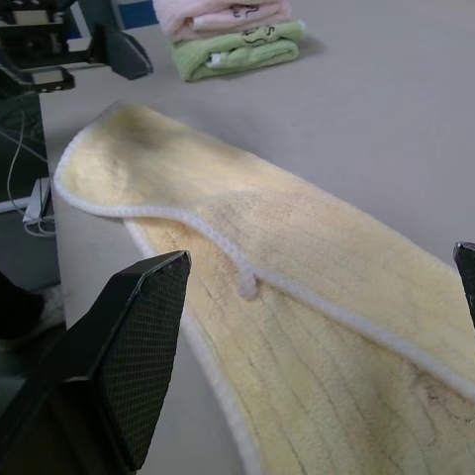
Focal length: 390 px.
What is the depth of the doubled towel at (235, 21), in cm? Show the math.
Physical size ≈ 16.3 cm
Opposite edges: (158, 21), (287, 21)
Size in pixels = 287 - 158 = 129 px
Depth = focal length * physical size / size in pixels = 390 * 16.3 / 129 = 49.3 cm
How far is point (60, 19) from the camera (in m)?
0.292
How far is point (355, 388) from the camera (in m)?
0.187
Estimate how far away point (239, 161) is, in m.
0.329
